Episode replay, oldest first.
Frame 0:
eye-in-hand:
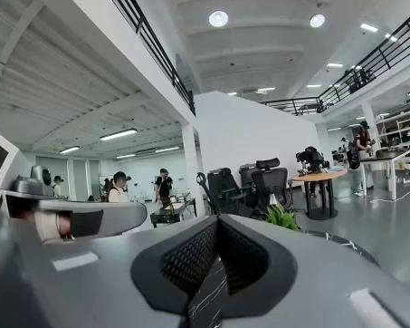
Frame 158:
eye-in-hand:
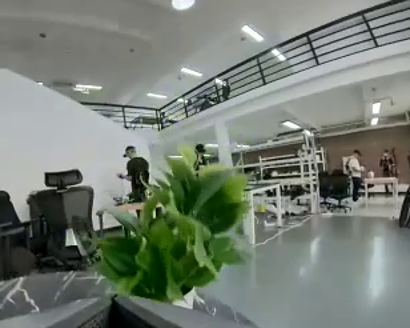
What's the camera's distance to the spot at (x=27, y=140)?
Around 2.59 metres
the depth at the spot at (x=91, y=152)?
Around 3.58 metres
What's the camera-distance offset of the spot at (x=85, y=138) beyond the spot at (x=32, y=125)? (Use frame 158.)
Around 0.84 metres
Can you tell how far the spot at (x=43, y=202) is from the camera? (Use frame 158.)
Around 1.29 metres
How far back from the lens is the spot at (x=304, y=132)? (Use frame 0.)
Around 3.67 metres
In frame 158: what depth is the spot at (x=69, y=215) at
Around 1.43 metres
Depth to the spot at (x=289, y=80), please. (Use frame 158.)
Around 4.46 metres
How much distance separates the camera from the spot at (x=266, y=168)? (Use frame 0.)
Around 1.81 metres
